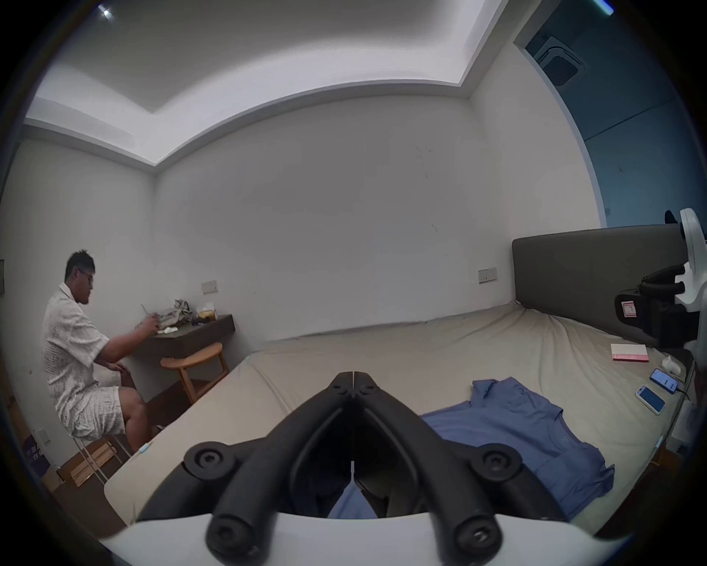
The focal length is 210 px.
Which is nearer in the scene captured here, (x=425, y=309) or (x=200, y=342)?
(x=200, y=342)

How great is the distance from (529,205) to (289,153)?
5.955ft

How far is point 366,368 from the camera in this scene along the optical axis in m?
0.895

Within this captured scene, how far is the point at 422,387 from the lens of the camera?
2.221 feet

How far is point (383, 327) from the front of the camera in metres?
1.436

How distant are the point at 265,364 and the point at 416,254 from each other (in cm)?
118.4

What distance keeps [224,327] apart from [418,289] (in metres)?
1.457

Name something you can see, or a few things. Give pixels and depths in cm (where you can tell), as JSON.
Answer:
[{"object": "shirt", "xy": [516, 428]}, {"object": "wooden stool", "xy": [194, 364], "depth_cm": 86.9}, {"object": "person", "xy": [76, 343]}]

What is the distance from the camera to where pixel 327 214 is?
1.393 meters

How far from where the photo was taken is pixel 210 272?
4.808ft

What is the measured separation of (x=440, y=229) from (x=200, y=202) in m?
1.972

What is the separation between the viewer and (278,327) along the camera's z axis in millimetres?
1485

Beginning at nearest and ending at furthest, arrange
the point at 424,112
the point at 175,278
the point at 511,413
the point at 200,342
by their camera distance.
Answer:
the point at 511,413 → the point at 200,342 → the point at 424,112 → the point at 175,278

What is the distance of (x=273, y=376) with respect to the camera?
0.914 meters

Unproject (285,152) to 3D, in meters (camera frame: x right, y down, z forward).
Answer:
(-0.528, -1.017, 1.359)

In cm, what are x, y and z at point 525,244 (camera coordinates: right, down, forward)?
(122.2, -28.5, 115.2)

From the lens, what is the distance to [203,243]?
4.741 ft
